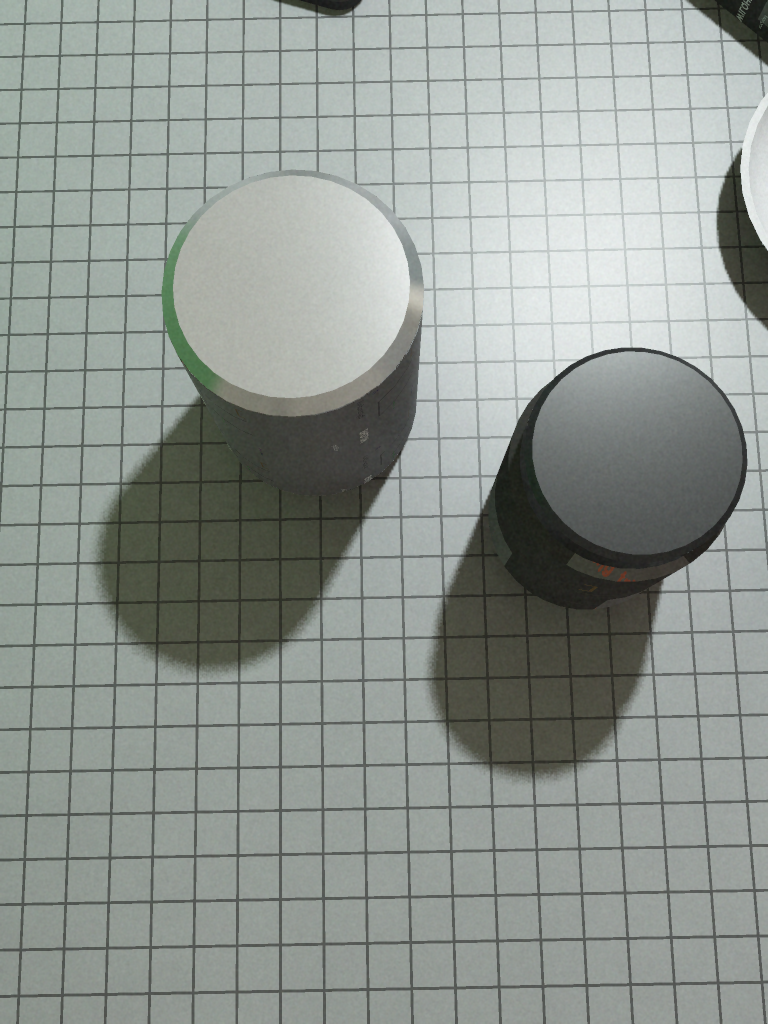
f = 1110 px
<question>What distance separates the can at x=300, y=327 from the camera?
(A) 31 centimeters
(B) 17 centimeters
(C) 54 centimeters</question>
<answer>(A)</answer>
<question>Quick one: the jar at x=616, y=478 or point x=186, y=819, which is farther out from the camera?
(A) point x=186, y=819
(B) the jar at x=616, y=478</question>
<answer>(A)</answer>
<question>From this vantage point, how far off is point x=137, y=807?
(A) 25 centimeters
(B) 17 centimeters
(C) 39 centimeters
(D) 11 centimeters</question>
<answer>(C)</answer>
